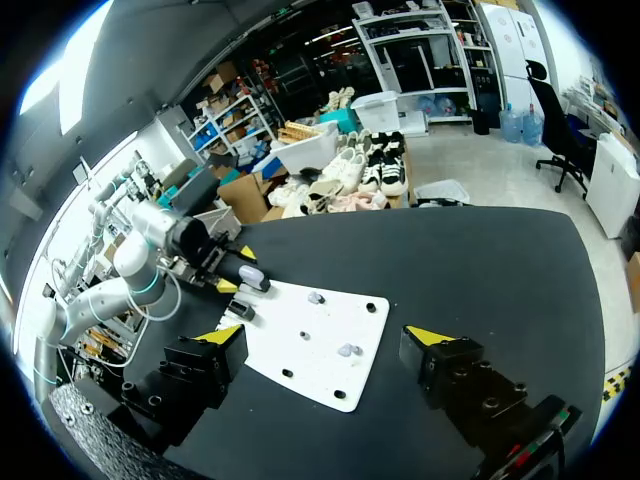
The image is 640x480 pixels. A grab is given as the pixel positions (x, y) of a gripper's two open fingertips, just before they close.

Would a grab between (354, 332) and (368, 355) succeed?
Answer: No

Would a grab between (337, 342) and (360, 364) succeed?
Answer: Yes

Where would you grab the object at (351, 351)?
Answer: [[343, 340], [358, 362]]

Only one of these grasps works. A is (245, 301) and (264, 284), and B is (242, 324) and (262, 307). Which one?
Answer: B

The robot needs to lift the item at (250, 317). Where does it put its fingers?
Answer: [[244, 328], [262, 305]]

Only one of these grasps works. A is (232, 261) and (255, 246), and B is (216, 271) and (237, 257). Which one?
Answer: A

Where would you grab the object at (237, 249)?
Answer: [[238, 262], [248, 244]]

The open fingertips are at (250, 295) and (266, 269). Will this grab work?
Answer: Yes

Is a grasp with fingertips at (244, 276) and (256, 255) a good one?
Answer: No

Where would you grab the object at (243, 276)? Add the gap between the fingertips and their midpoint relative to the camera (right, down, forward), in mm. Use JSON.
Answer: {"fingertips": [[250, 292], [264, 271]], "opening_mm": 47, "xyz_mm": [-121, 56, 367]}

